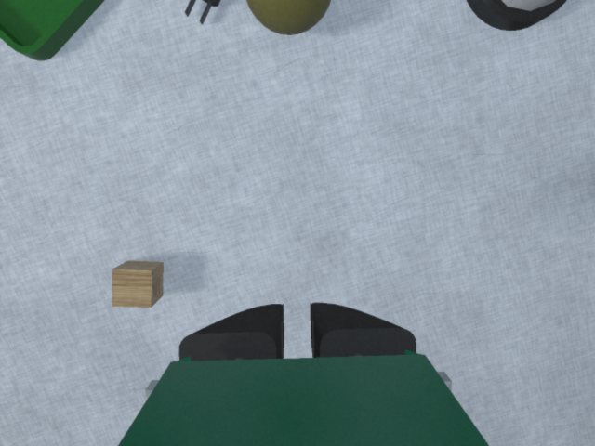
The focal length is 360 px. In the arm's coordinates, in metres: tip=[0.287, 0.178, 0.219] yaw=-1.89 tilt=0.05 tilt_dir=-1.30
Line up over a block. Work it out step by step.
Block: pixel (138, 283)
Spot straight below the gripper: (287, 251)
Offset right in the image ≈ -0.120 m
Offset up in the image ≈ -0.016 m
Image right, in the arm's axes = (cos(yaw), sin(yaw)) = (cos(-1.89), sin(-1.89)) = (-0.314, -0.949)
Image up, in the arm's axes = (-sin(yaw), cos(yaw)) = (0.949, -0.314)
Move = offset right × image right + offset up × image up = -0.120 × (-0.314, -0.949) + (-0.016) × (0.949, -0.314) = (0.022, 0.119) m
Goal = tip + move = (0.287, 0.178) + (0.022, 0.119) = (0.309, 0.297) m
Distance to move = √(0.022² + 0.119²) = 0.121 m
Lined up before the move (within 0.02 m)? 0.121 ≥ 0.02, so no
